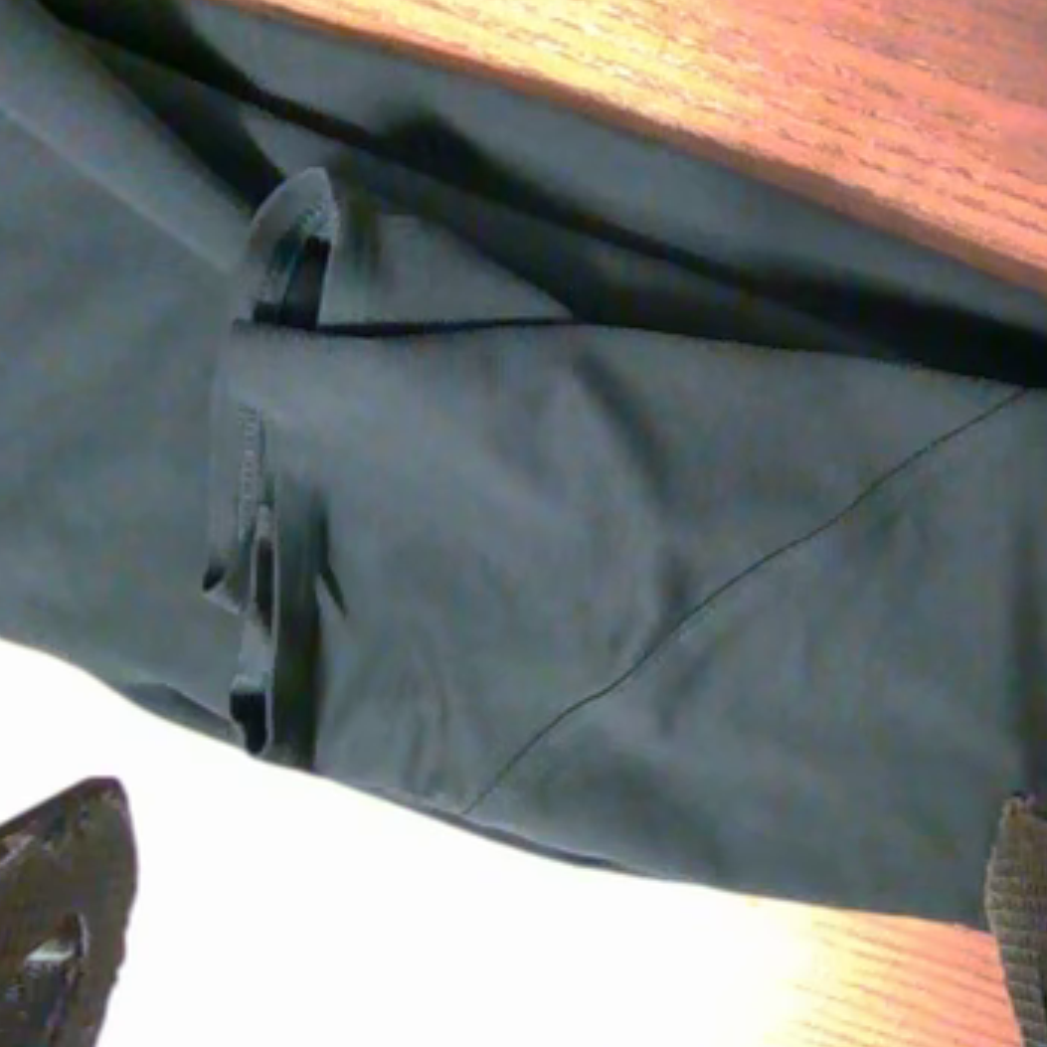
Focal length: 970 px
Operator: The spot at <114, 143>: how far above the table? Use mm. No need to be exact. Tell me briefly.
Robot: It's 15 mm up.
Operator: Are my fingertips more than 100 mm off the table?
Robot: yes
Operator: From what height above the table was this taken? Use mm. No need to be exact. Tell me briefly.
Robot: It's 249 mm up.
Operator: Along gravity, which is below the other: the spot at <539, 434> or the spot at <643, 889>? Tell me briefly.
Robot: The spot at <643, 889> is lower.
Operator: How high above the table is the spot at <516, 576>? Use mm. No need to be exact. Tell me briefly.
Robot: Its height is 17 mm.
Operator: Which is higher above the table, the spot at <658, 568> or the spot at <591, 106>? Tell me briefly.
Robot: It's the spot at <658, 568>.
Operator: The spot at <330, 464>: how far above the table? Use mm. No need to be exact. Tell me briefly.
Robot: Its height is 17 mm.
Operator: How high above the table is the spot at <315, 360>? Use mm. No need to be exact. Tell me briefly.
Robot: It's 27 mm up.
